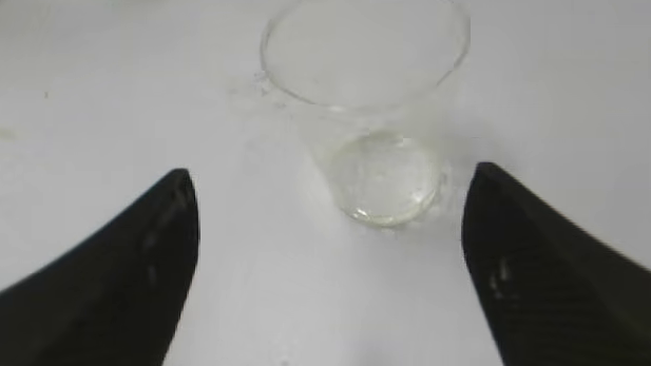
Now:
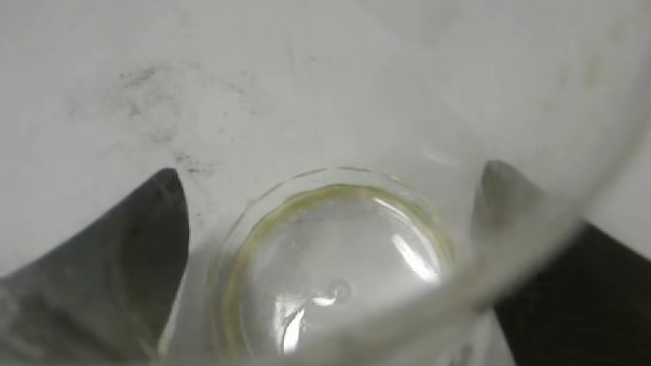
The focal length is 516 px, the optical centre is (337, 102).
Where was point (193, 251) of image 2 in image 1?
[303, 158]
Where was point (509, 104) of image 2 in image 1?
[466, 90]
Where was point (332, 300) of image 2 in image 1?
[372, 177]
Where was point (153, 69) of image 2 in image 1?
[271, 71]
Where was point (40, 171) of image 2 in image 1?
[218, 122]
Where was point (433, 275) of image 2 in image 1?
[420, 167]
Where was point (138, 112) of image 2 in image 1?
[266, 93]
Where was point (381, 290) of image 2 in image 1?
[395, 173]
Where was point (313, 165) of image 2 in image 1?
[362, 119]
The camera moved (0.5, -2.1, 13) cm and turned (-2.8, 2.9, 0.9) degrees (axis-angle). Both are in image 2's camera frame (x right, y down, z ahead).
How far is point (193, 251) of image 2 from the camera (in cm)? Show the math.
Match in image 1: (303, 158)
Lens distortion: small
With the camera's turn undone = (303, 158) rotated by (2.8, -2.9, -0.9) degrees = (278, 134)
Shift in y = 134 - 251 = -117 px
Pixels from centre = 134 - 102 = 32 px
Depth = (focal length * move down - pixels from centre * move ahead) / shift = (516 * (-2.1) - 32 * 13) / (-117) = (-1083.6 - 416) / (-117) = -1499.6 / (-117) = 12.8 cm
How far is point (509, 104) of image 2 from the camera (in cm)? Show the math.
Match in image 1: (466, 90)
Lens distortion: small
With the camera's turn undone = (466, 90) rotated by (2.8, -2.9, -0.9) degrees = (438, 63)
Shift in x = 438 - 509 = -71 px
Pixels from centre = 438 - 337 = 101 px
Depth = (focal length * move right - pixels from centre * move ahead) / shift = (516 * 0.5 - 101 * 13) / (-71) = (258 - 1313) / (-71) = -1055 / (-71) = 14.9 cm
